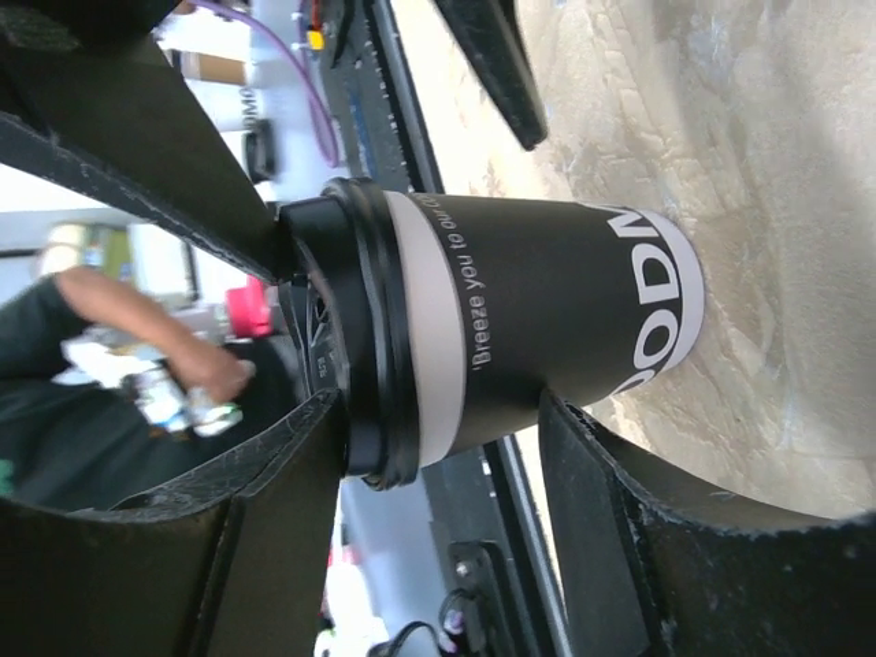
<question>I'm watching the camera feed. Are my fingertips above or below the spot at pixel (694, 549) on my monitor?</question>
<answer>Above.</answer>
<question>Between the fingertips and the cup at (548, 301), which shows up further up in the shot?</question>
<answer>The cup at (548, 301).</answer>
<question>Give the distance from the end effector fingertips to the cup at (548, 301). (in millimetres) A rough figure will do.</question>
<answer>Approximately 40 mm.</answer>
